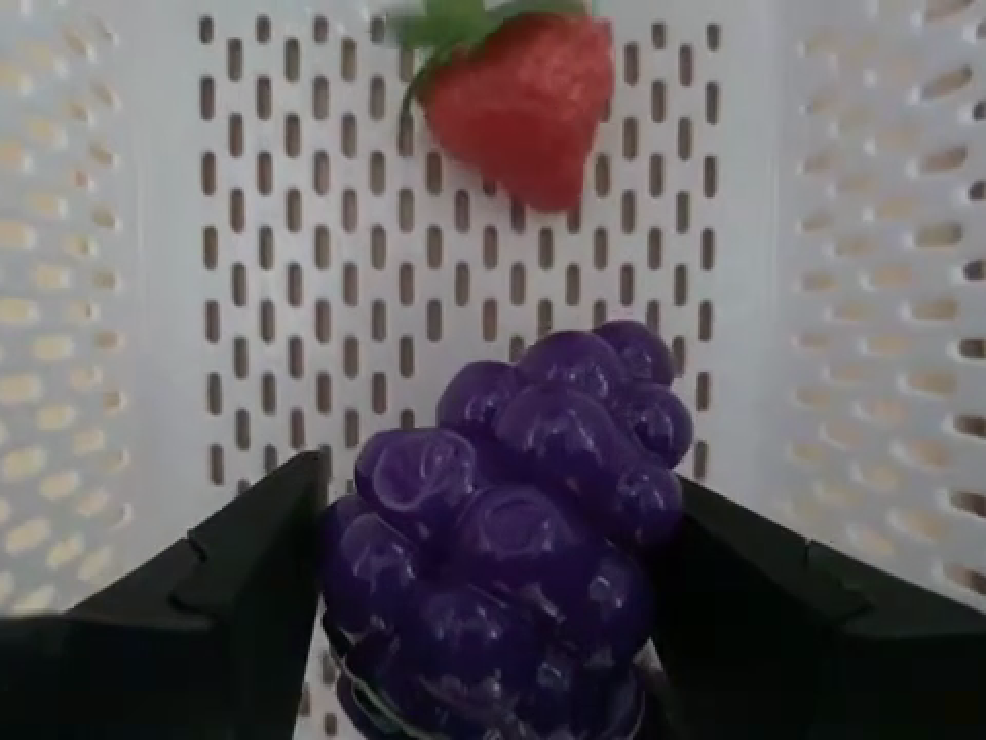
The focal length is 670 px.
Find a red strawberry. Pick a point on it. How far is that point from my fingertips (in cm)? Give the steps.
Where the fingertips would meet: pixel (486, 492), depth ≈ 11.0 cm
Red strawberry: pixel (512, 85), depth ≈ 9.7 cm
Forward = object depth - fingertip depth = 9.7 - 11.0 = -1.3 cm
Right of the fingertips ≈ 0.3 cm
Down from the fingertips ≈ -6.1 cm
Distance = √(forward² + right² + down²) = √((-1.3)² + 0.3² + (-6.1)²) = 6.2 cm
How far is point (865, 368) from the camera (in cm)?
11.2
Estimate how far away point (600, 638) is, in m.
0.072
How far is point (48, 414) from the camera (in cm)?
9.5
